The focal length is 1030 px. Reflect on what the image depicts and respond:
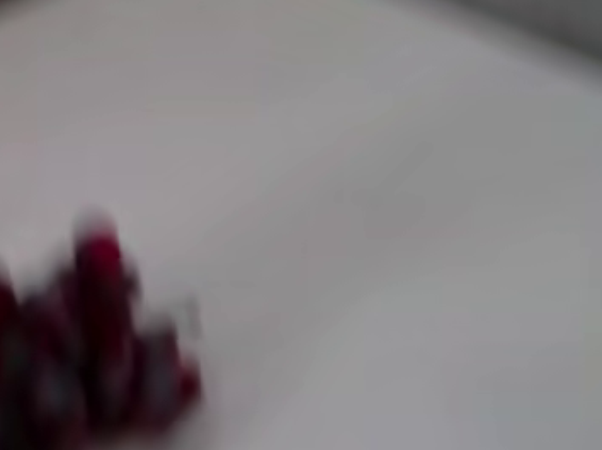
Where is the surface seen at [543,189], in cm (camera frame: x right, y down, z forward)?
(11.3, -1.7, 47.7)

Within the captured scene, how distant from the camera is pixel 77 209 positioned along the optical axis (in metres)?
0.50

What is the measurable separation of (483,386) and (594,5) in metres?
0.26

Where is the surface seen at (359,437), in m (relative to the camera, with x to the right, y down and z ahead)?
(0.022, 0.080, 0.383)

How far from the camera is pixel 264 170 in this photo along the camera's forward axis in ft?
1.67

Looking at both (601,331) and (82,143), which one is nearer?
(601,331)

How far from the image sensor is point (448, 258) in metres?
0.45

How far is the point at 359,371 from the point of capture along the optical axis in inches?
16.05

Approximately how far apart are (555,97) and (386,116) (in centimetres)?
8.7

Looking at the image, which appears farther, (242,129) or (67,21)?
(67,21)

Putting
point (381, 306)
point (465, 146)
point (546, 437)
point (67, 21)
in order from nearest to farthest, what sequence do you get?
point (546, 437), point (381, 306), point (465, 146), point (67, 21)

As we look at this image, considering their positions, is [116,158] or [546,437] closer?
[546,437]

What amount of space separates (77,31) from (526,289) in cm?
32.9

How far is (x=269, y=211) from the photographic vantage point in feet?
1.60

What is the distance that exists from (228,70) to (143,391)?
0.23 metres

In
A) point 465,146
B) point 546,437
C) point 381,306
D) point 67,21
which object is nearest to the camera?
point 546,437

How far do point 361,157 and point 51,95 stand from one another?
0.18m

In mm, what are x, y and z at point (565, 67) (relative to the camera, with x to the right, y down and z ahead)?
(142, -85, 552)

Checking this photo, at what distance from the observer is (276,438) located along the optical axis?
0.39 meters

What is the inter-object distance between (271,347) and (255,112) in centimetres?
16.5

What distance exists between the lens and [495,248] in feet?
1.48

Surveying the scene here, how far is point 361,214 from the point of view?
479mm

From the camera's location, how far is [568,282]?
429mm
